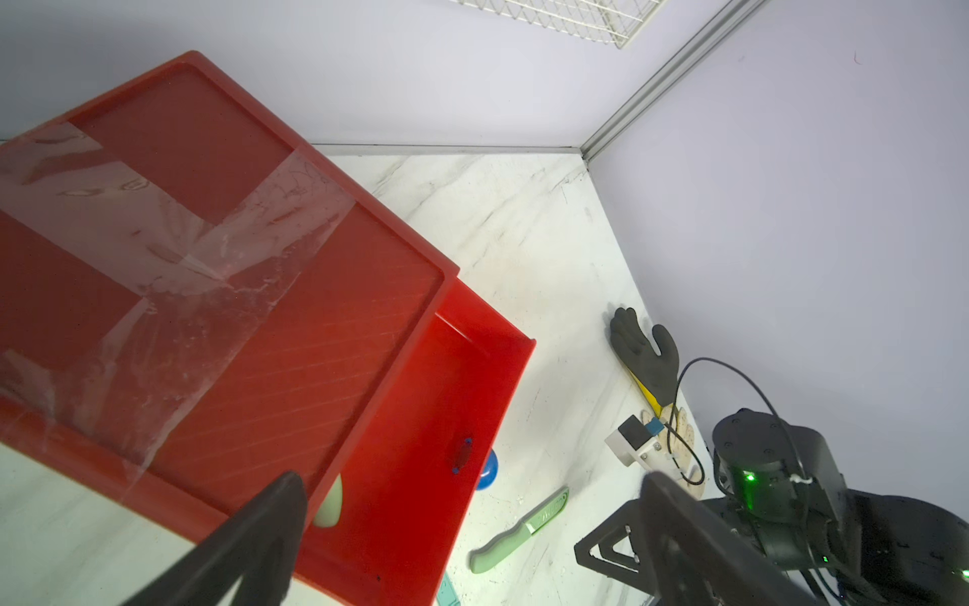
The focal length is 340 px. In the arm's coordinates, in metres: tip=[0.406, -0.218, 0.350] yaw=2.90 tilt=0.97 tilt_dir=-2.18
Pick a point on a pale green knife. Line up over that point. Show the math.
Pale green knife: at (486, 558)
Going straight down, the gripper lands at: (361, 472)
Gap right in the picture ≈ 0.183 m
Gap up in the picture ≈ -0.094 m
Picture right, in the arm's axes = (cos(yaw), sin(yaw)) = (cos(2.90), sin(2.90)) = (-0.971, 0.239)
Picture up, in the arm's axes = (-sin(yaw), cos(yaw)) = (-0.239, -0.971)
Move = gap right × picture right + gap up × picture up = 0.183 × (-0.971, 0.239) + (-0.094) × (-0.239, -0.971) = (-0.155, 0.135) m
Goal = tip + move = (0.406, -0.218) + (-0.155, 0.135) = (0.251, -0.083) m
Length of the move = √((-0.155)² + 0.135²) = 0.206 m
Lined up already (within 0.02 m)? 0.206 ≥ 0.02, so no
